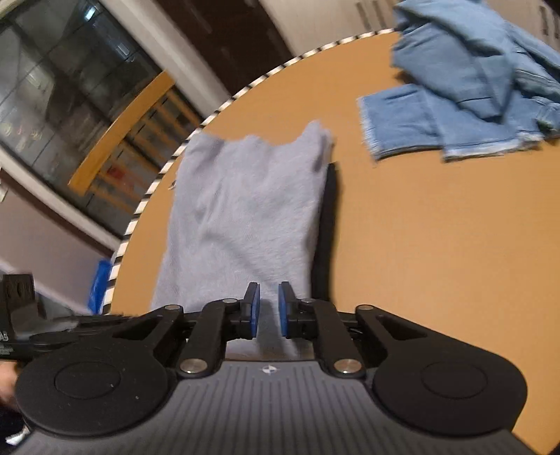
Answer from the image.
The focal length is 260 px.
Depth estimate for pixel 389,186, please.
The depth is 0.223 m.
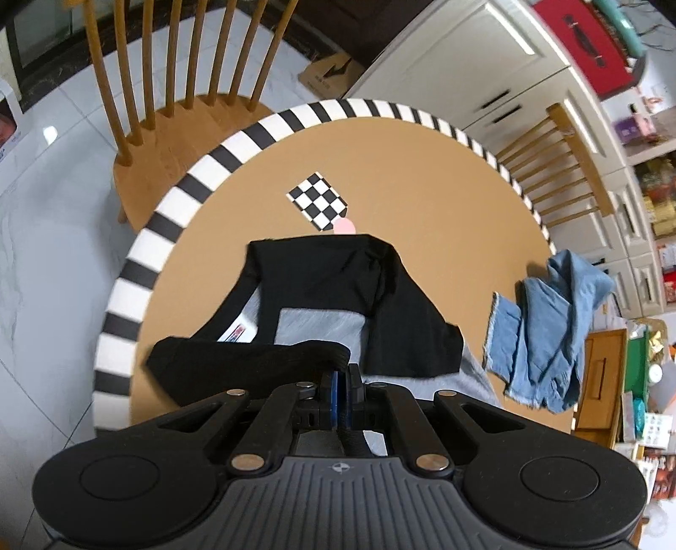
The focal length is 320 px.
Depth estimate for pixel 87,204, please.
The depth is 0.784 m.
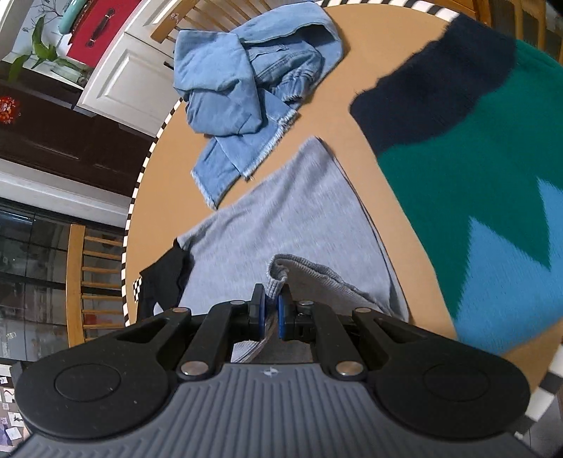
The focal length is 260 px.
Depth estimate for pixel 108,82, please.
The depth is 0.930 m.
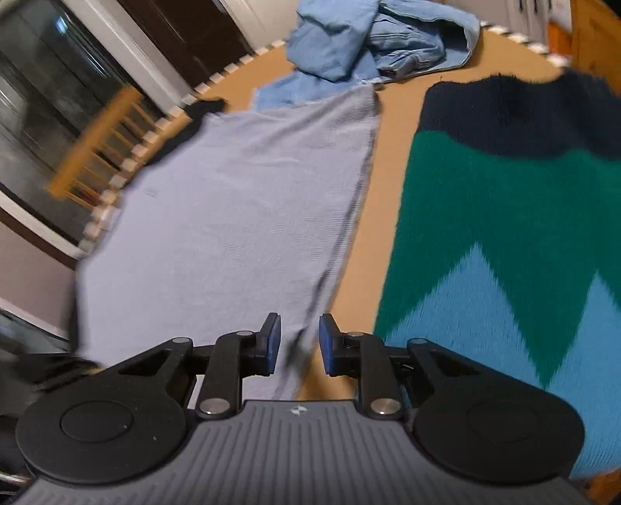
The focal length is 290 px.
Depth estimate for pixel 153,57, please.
The depth is 1.589 m.
